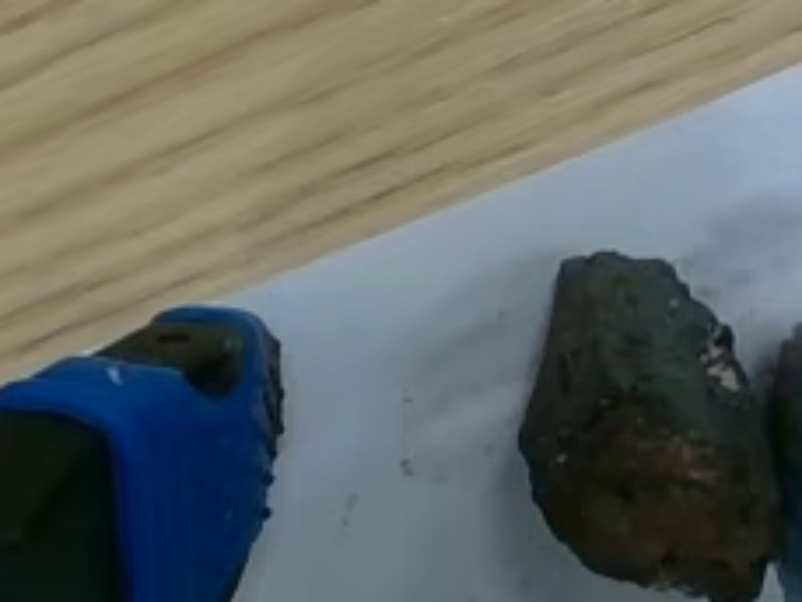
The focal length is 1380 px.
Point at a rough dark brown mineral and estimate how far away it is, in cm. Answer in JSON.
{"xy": [642, 432], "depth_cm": 10.3}
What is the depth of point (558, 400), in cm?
11.0
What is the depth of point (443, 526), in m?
0.125
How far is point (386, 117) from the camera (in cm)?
11.8
